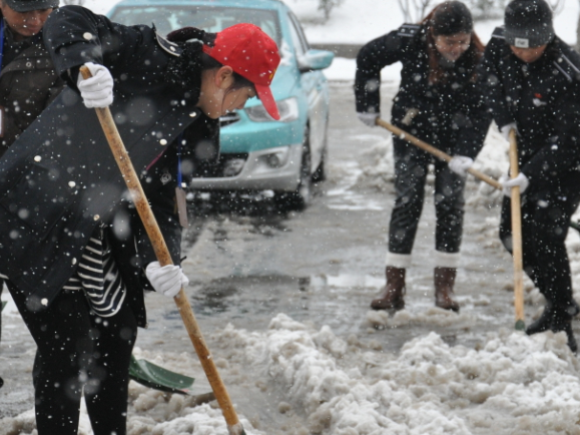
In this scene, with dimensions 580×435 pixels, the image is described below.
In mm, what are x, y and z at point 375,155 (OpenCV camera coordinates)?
(888, -643, 10252)

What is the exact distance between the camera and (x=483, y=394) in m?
4.15

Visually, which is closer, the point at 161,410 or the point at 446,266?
the point at 161,410

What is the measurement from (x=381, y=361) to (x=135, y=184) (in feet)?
7.53

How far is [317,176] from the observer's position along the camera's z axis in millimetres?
9451

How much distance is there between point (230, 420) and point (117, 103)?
1065mm

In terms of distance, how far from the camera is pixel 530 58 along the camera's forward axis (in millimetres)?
4818

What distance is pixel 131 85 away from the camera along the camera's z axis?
9.32 feet

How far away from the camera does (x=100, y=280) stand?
285 centimetres

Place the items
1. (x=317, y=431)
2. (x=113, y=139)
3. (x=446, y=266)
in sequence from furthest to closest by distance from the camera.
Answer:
(x=446, y=266), (x=317, y=431), (x=113, y=139)

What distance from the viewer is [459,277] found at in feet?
20.8

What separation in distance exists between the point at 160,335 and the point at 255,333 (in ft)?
1.66

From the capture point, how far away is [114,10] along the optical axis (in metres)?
8.30

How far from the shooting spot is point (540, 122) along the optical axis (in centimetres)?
498

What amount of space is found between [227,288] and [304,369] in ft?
5.82

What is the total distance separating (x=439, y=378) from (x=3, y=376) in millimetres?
1938

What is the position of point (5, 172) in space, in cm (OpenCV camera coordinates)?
(-79, -12, 275)

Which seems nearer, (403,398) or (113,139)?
(113,139)

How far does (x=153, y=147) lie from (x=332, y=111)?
41.6 ft

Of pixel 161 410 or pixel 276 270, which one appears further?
pixel 276 270

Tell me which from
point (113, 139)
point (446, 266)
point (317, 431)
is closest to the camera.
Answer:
point (113, 139)

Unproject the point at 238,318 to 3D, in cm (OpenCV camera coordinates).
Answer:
(-28, 55, 540)

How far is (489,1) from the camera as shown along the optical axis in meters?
30.5
